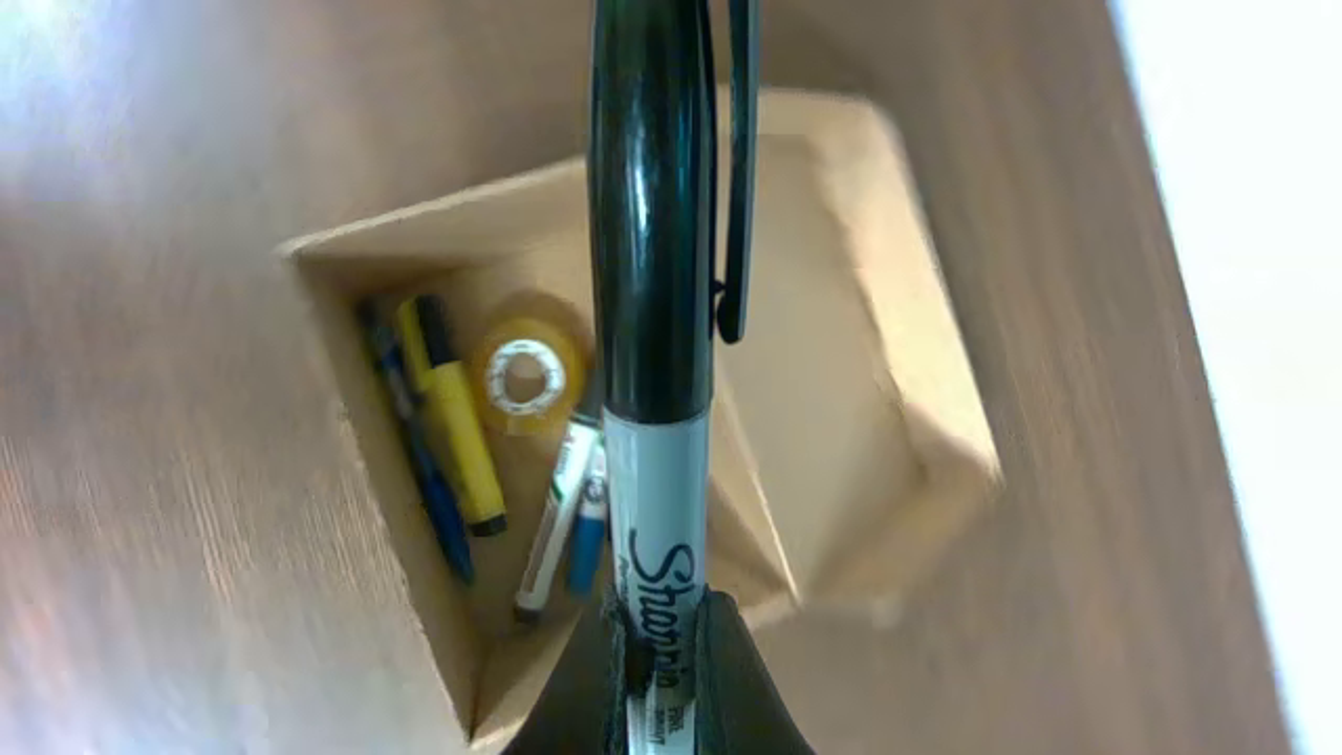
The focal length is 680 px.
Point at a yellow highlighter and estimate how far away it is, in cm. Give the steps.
Position in the image: (435, 370)
Opposite edges: (411, 300), (494, 533)
Span in pixels = sqrt((494 - 411)^2 + (533 - 300)^2) = 247 px
True span: about 11.9 cm
Distance = focal length * true span / span in pixels = 680 * 11.9 / 247 = 32.8 cm
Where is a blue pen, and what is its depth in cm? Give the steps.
Position in the image: (441, 502)
Opposite edges: (370, 303), (468, 584)
Span in pixels = sqrt((468 - 370)^2 + (584 - 303)^2) = 298 px
True span: about 14.5 cm
Distance = focal length * true span / span in pixels = 680 * 14.5 / 298 = 33.1 cm
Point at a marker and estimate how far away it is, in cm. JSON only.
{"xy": [583, 426], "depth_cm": 34.2}
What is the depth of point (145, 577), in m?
0.310
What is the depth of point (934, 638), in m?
0.391
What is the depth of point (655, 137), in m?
0.065
